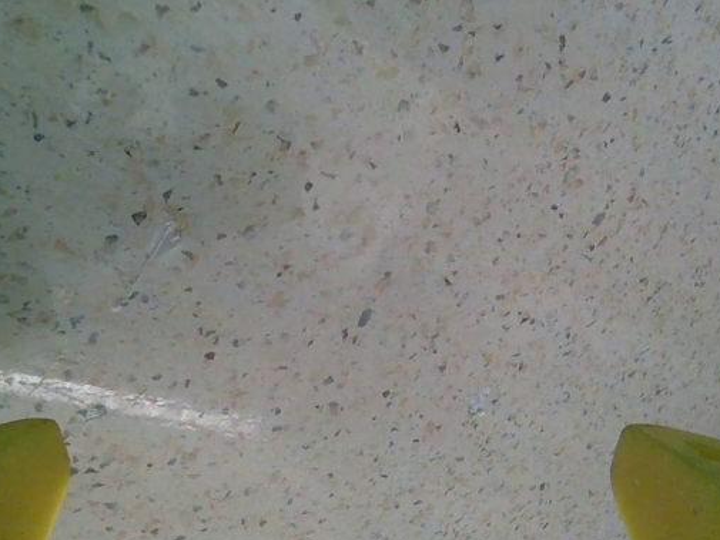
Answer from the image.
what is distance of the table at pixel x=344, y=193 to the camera 12.8 centimetres
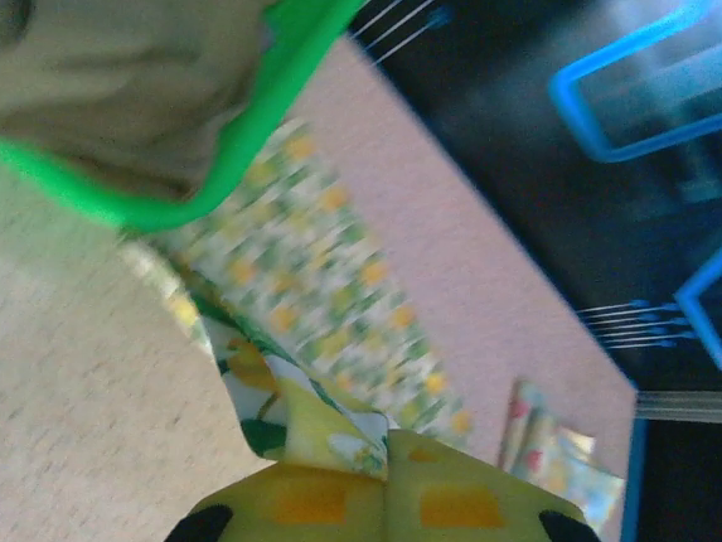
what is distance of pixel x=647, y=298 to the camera 69.1 centimetres
